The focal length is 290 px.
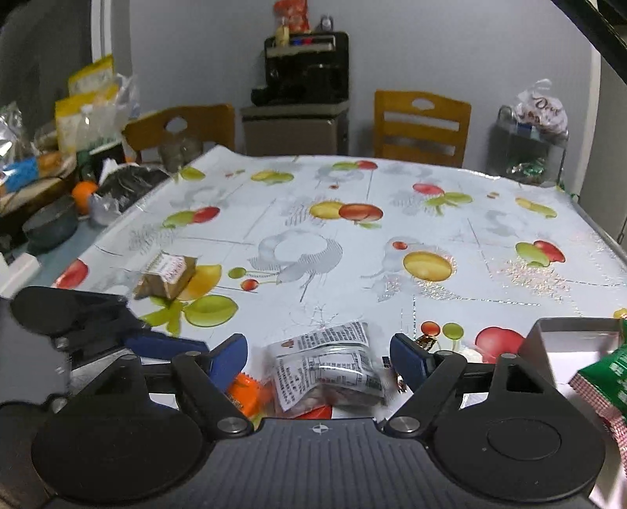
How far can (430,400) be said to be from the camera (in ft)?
0.215

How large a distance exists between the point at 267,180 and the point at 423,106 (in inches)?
38.03

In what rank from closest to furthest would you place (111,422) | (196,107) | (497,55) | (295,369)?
1. (111,422)
2. (295,369)
3. (196,107)
4. (497,55)

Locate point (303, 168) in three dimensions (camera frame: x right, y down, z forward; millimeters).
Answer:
(-33, -193, 548)

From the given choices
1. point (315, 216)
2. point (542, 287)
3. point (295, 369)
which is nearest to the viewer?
point (295, 369)

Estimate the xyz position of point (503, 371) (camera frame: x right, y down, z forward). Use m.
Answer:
(0.056, 0.031, 0.073)

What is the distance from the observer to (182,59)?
120.8cm

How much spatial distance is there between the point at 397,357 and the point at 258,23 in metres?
1.634

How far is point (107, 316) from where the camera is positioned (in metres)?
0.140

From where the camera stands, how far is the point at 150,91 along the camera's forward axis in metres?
1.280

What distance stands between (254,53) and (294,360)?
1567mm

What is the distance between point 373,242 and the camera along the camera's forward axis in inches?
13.08

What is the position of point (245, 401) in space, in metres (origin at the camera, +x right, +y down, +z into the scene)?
(-0.045, 0.080, 0.160)

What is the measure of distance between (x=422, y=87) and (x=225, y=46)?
41.16 inches

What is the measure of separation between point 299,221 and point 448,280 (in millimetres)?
200

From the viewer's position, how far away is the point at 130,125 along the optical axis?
0.674m

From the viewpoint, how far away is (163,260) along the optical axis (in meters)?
0.263

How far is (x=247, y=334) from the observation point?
0.228 meters

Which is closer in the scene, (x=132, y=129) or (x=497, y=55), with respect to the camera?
(x=132, y=129)

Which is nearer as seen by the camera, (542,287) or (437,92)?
(542,287)

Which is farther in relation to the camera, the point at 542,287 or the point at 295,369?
the point at 542,287

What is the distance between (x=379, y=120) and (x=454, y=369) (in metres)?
1.252

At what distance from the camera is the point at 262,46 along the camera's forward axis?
3.768 ft
